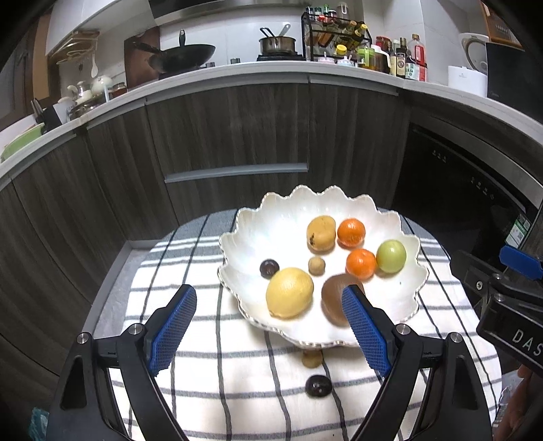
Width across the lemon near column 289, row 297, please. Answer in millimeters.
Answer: About 55 mm.
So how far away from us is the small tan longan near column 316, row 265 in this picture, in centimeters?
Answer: About 28.7 cm.
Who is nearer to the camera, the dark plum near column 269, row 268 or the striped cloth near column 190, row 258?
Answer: The dark plum.
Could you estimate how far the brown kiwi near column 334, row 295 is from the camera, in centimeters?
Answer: About 22.1 cm.
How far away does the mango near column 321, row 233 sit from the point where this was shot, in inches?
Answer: About 12.4 in.
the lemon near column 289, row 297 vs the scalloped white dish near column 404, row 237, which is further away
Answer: The scalloped white dish.
